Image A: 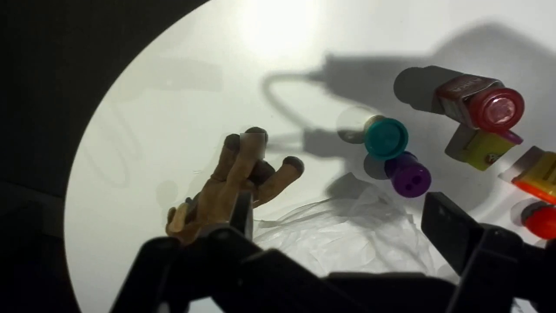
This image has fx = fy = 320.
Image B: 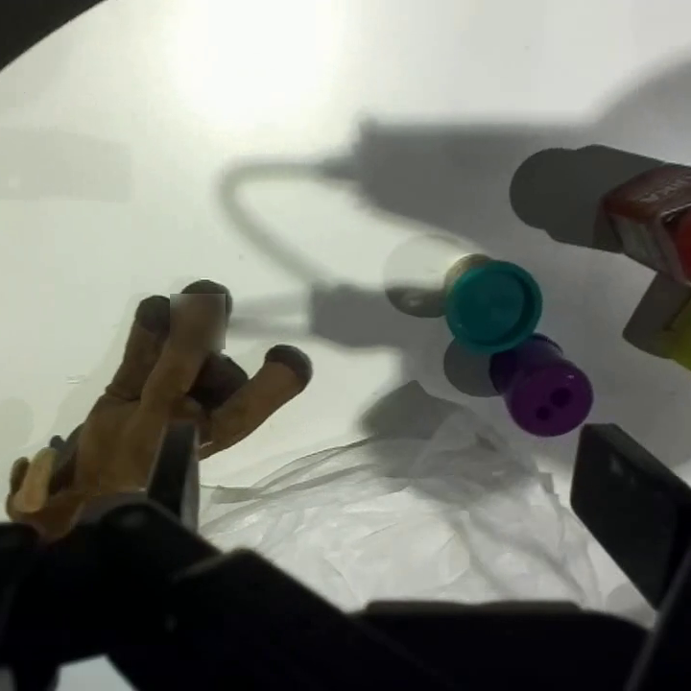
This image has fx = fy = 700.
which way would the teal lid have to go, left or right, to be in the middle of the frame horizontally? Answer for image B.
left
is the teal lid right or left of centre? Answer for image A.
right
